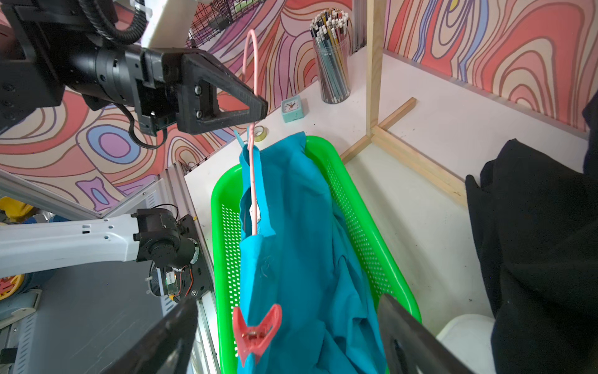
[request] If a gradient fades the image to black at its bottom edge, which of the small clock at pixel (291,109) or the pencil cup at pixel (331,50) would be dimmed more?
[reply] the small clock
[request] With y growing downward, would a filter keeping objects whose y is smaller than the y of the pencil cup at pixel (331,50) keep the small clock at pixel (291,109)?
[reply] no
